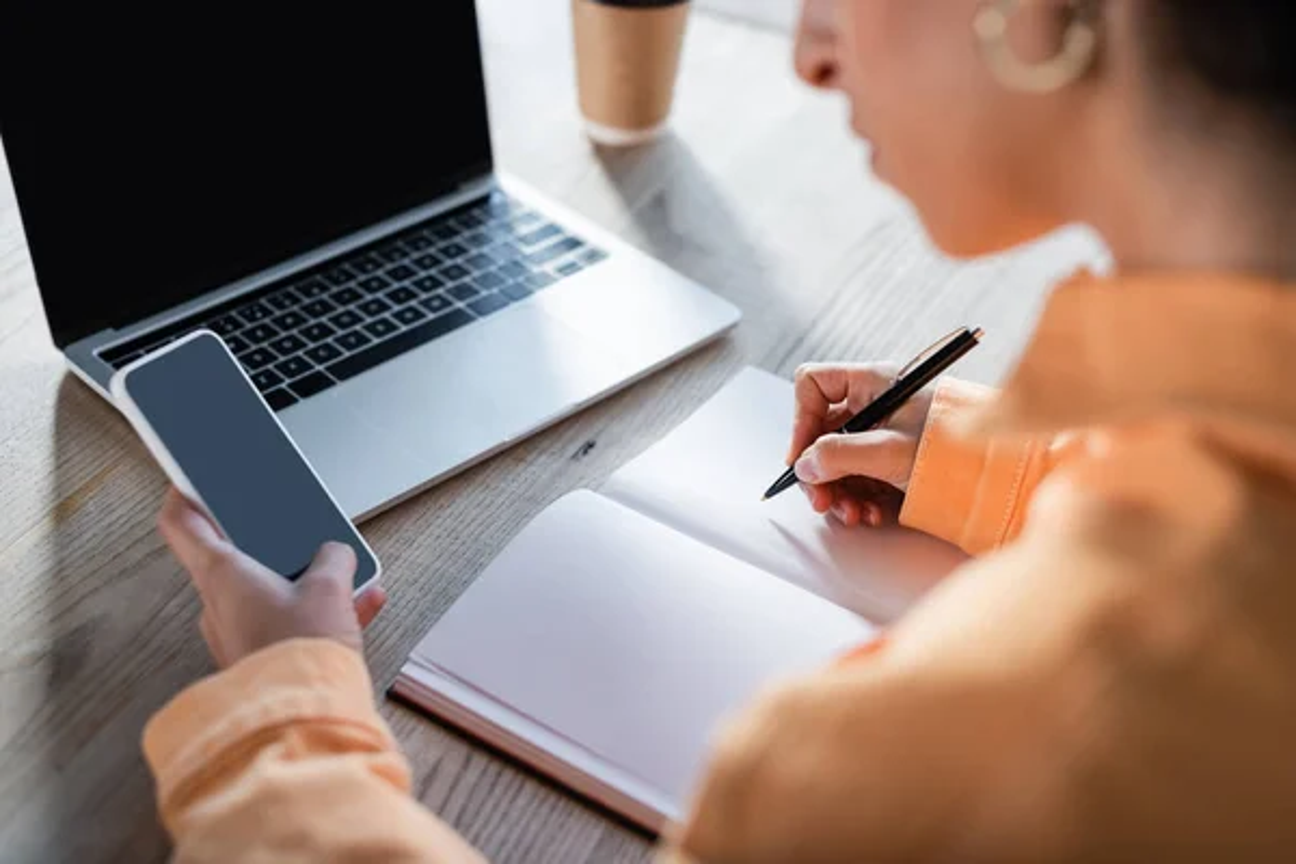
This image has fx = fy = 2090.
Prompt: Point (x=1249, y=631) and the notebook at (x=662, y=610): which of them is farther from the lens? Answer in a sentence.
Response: Measured from the camera, the farther of point (x=1249, y=631) and the notebook at (x=662, y=610) is the notebook at (x=662, y=610).

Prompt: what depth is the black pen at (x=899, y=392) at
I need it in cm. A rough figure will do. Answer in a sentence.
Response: In camera coordinates, the black pen at (x=899, y=392) has a depth of 100 centimetres.

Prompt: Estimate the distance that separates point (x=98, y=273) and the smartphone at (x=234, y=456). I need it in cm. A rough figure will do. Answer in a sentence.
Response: The distance separating point (x=98, y=273) and the smartphone at (x=234, y=456) is roughly 18 centimetres.

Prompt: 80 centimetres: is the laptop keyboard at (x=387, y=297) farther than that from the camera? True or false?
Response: true

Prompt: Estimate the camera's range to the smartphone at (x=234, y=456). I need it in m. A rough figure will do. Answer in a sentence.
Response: Measured from the camera, the smartphone at (x=234, y=456) is 0.90 metres away.

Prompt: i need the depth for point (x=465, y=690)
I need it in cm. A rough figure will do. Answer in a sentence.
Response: The distance from the camera to point (x=465, y=690) is 88 centimetres.

